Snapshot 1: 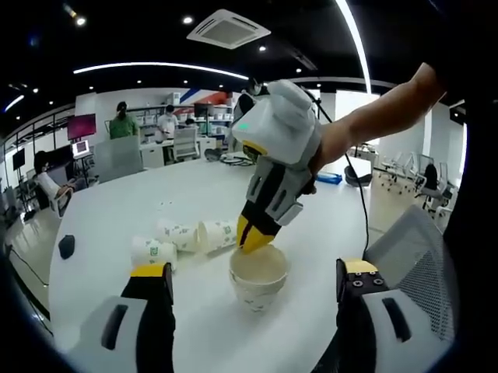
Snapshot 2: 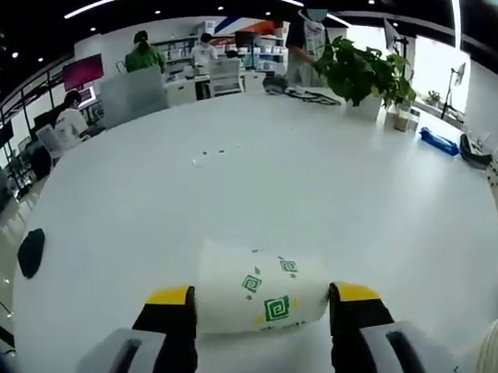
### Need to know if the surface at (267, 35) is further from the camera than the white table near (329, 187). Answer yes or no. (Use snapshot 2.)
yes

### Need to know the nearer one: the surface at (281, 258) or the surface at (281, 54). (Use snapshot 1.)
the surface at (281, 258)

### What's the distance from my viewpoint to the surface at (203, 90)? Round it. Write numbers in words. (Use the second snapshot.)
two hundred sixty-three centimetres

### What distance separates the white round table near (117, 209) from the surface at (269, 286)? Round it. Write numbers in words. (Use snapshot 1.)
sixty-one centimetres

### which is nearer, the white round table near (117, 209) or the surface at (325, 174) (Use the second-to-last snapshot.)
the white round table near (117, 209)

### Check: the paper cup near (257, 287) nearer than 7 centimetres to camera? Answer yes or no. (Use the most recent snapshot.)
no

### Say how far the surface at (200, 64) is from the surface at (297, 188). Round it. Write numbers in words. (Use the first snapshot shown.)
four hundred forty-seven centimetres

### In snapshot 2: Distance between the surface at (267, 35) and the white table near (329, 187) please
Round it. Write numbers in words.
six hundred fifteen centimetres

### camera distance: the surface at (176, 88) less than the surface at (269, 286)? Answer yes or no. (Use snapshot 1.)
no

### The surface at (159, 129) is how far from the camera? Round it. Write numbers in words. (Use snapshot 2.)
fifty-five centimetres

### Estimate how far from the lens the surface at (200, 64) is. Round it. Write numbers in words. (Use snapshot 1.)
three hundred fifteen centimetres

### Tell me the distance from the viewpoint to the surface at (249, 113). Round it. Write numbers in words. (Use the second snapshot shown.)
sixty centimetres

